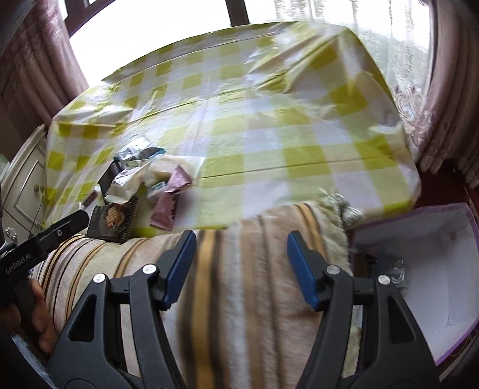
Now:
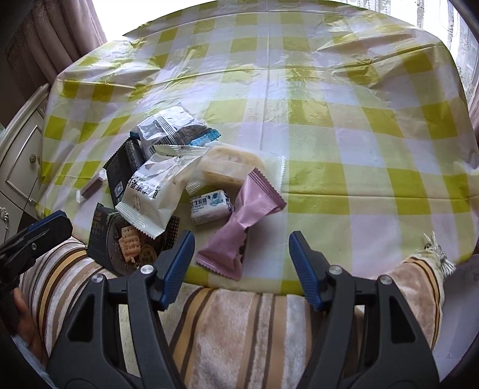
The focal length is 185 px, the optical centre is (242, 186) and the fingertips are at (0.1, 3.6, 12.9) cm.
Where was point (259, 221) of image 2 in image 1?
[180, 193]
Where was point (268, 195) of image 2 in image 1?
[183, 177]
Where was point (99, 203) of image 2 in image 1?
[96, 205]
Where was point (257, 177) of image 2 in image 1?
[179, 169]
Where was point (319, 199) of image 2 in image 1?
[223, 178]
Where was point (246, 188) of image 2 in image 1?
[172, 176]
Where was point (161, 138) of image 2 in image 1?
[131, 157]
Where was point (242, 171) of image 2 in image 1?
[173, 168]
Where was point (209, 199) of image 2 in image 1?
[156, 187]
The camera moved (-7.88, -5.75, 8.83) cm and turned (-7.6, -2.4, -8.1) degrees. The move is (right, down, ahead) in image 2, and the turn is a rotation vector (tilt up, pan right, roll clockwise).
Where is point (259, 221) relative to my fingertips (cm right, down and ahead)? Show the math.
In image 1: (180, 193)
Lens distortion: small
Without the rotation = (180, 193) rotated by (7.6, 2.4, 8.1) degrees = (189, 160)
Shift in x = 189 − 259 = -70 px
Pixels from centre = 189 − 242 = -53 px
Depth = (focal length × move right − pixels from centre × move ahead) ÷ shift = (185 × (-7.88) − (-53) × 8.83) ÷ (-70) = (-1457.8 − (-467.99)) ÷ (-70) = -989.81 ÷ (-70) = 14.1 cm
Right of the camera = (x − centre x) × depth ÷ focal length = (259 − 242) × 14.1 ÷ 185 = 1.3 cm
Down from the camera = (y − centre y) × depth ÷ focal length = (221 − 186) × 14.1 ÷ 185 = 2.7 cm
From the fingertips = (right, down, depth) − fingertips = (1.3, 2.7, 14.1) − (0.1, 3.6, 12.9) = (1.2, -0.9, 1.2) cm
Would closing now pinch that exact spot? maybe
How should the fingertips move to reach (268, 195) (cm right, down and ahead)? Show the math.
In image 1: (183, 177)
Lens distortion: small
Without the rotation = (183, 177) rotated by (7.6, 2.4, 8.1) degrees = (194, 145)
Shift in x = 194 − 268 = -74 px
Pixels from centre = 194 − 242 = -48 px
Depth = (focal length × move right − pixels from centre × move ahead) ÷ shift = (185 × (-7.88) − (-48) × 8.83) ÷ (-74) = (-1457.8 − (-423.84)) ÷ (-74) = -1033.96 ÷ (-74) = 14.0 cm
Right of the camera = (x − centre x) × depth ÷ focal length = (268 − 242) × 14.0 ÷ 185 = 2.0 cm
Down from the camera = (y − centre y) × depth ÷ focal length = (195 − 186) × 14.0 ÷ 185 = 0.7 cm
From the fingertips = (right, down, depth) − fingertips = (2.0, 0.7, 14.0) − (0.1, 3.6, 12.9) = (1.9, -2.9, 1.1) cm
Would closing now pinch that exact spot? no
